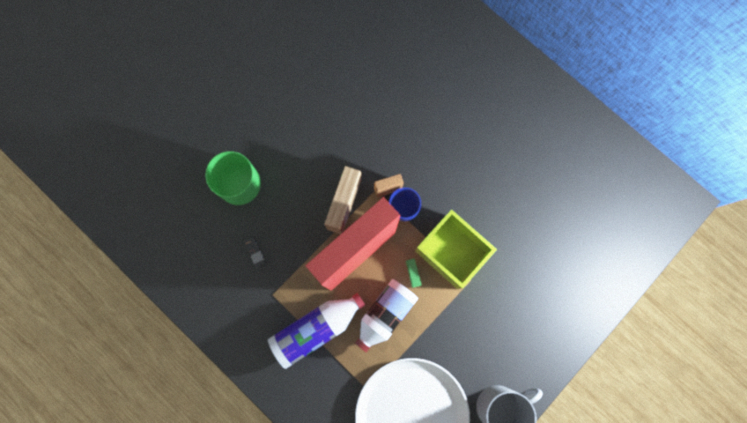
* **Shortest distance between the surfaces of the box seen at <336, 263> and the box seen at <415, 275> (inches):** 2.3
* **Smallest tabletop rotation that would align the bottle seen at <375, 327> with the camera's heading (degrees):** 36
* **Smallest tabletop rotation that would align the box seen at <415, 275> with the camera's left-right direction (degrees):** 77
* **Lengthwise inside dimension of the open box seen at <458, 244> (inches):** 4.2
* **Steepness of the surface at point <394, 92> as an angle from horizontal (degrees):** 0
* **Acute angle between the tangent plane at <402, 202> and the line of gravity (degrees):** 89
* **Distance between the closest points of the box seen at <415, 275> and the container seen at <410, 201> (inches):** 3.2
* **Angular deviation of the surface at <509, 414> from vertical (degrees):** 90
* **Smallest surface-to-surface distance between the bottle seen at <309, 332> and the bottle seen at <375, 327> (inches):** 0.4
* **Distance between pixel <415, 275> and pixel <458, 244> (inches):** 4.6
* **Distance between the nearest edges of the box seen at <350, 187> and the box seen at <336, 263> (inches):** 1.2
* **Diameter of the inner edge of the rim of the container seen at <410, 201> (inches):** 2.4
